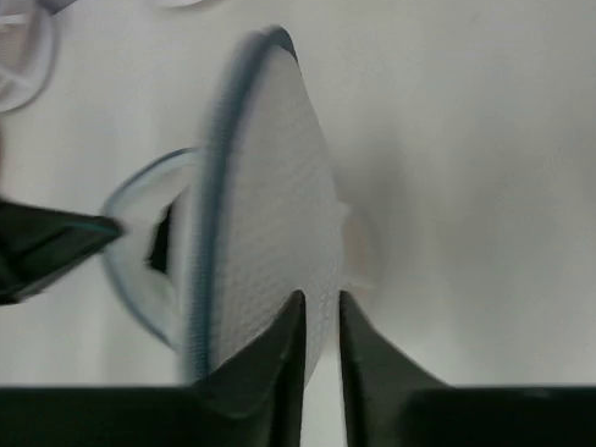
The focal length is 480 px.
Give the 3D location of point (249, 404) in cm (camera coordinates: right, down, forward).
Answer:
(-0.7, 2.6, 6.8)

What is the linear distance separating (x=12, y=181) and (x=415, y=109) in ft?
1.882

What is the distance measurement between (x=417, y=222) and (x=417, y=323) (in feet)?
0.254

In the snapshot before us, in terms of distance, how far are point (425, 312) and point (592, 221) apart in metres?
0.130

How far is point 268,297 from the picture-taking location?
0.168 meters

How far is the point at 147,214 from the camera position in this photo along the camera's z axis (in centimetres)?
40.5

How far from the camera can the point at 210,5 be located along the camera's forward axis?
55.2 cm

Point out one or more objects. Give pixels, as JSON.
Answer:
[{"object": "mesh lid", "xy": [266, 200]}]

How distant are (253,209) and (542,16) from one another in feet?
1.045

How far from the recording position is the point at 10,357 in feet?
1.963

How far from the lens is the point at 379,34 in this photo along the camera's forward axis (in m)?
0.428

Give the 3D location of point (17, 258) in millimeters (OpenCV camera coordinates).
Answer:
(-196, 25, 343)

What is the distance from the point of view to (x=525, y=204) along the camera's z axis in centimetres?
33.2

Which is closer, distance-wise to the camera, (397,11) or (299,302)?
(299,302)

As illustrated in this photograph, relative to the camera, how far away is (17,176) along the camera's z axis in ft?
2.231

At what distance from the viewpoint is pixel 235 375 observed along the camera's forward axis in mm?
85

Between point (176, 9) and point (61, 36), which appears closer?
point (176, 9)

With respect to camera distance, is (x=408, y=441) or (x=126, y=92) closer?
(x=408, y=441)
